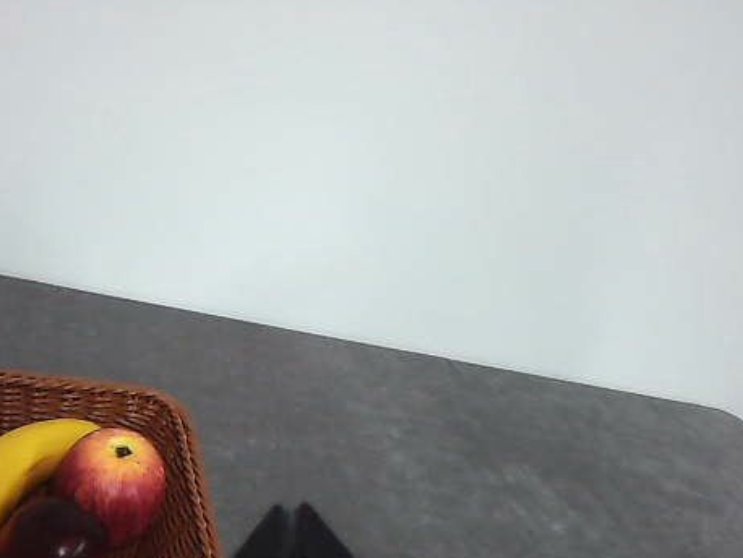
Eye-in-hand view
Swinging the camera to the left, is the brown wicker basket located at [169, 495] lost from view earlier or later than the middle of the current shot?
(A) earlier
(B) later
(B) later
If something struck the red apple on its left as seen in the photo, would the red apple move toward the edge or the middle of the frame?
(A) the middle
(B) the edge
(A) the middle
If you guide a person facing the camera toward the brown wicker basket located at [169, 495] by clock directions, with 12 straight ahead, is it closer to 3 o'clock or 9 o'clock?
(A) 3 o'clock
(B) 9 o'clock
(A) 3 o'clock
